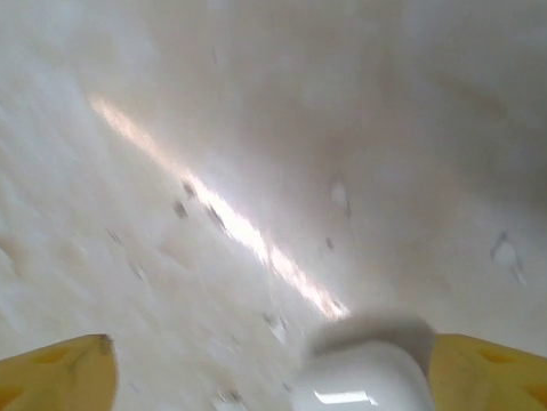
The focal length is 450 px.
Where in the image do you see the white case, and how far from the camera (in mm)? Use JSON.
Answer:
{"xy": [368, 394], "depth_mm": 137}

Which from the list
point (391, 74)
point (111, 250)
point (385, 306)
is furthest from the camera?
point (111, 250)

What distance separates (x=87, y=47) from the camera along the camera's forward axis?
0.148 meters

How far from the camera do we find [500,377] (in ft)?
0.236

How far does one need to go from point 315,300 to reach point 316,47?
8.2 centimetres

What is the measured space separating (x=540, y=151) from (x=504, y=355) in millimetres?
67

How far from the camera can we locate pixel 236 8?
131 mm

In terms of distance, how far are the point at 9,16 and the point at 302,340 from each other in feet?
0.499

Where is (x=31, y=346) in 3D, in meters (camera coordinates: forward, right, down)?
(0.195, -0.105, 0.061)

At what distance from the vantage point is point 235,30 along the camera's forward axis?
0.133 metres

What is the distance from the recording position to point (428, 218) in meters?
0.135

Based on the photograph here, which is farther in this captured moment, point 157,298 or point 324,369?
point 157,298

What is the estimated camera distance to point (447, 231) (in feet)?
0.442

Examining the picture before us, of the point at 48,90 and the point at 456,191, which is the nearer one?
the point at 456,191

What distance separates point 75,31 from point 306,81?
0.264ft

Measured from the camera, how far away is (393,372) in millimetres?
136

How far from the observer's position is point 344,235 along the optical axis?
14.3cm

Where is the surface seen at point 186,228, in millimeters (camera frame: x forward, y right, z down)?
(158, -30, 8)
